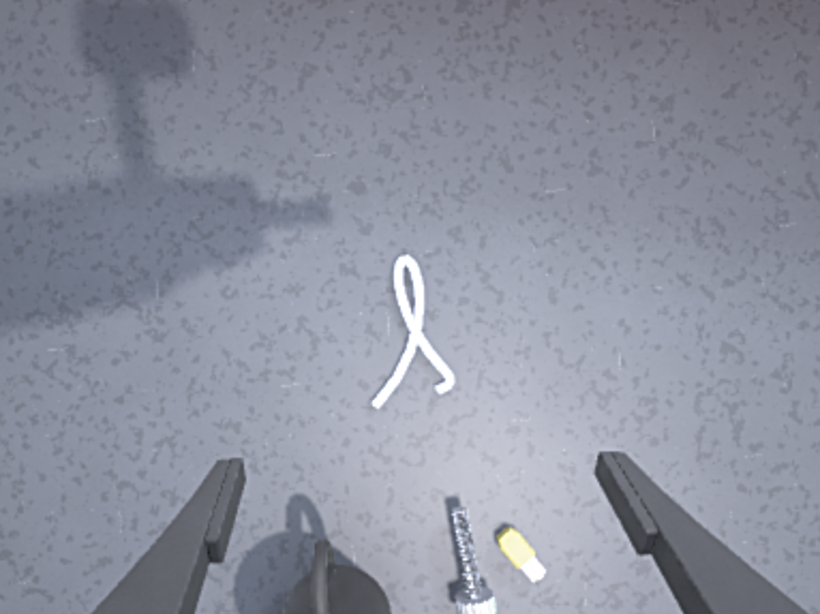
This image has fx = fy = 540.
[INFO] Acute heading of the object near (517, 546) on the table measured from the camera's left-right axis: 50 degrees
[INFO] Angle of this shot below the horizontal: 84 degrees
